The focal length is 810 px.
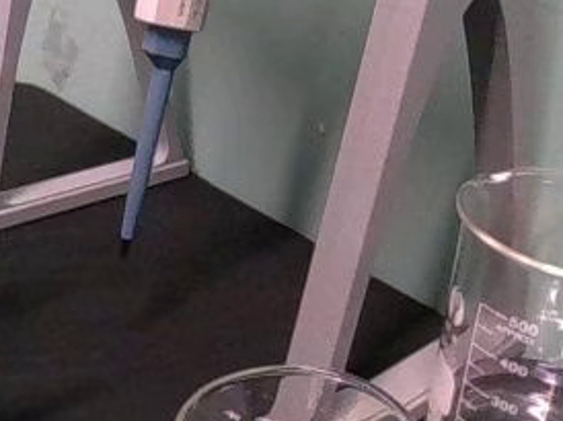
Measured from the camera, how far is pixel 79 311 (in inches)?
17.09

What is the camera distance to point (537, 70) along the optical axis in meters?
0.373

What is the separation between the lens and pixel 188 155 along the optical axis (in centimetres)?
60.7

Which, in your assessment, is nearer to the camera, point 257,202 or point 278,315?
point 278,315

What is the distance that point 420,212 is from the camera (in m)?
0.450

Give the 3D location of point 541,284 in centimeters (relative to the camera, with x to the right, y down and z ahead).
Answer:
(8.8, 2.5, 27.4)

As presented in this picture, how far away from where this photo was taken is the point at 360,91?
28.8 cm

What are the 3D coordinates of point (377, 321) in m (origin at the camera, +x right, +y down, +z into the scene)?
(0.052, 0.061, 0.444)

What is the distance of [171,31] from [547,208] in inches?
6.93

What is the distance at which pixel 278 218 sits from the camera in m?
0.547

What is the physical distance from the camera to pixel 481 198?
0.334 m

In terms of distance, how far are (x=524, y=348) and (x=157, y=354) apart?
0.190 metres

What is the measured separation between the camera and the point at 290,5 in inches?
19.26

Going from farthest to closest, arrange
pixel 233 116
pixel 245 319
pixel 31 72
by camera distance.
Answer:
pixel 31 72
pixel 233 116
pixel 245 319

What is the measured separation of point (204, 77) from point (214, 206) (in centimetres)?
9.2

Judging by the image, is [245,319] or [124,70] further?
[124,70]

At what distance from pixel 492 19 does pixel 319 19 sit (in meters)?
0.183

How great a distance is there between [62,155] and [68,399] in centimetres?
29.7

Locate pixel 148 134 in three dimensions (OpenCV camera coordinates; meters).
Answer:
(-0.059, -0.034, 0.359)

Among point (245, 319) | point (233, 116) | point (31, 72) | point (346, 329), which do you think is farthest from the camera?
point (31, 72)

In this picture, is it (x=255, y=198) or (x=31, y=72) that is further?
(x=31, y=72)

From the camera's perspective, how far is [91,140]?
0.659 m

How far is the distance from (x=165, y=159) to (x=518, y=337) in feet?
1.164
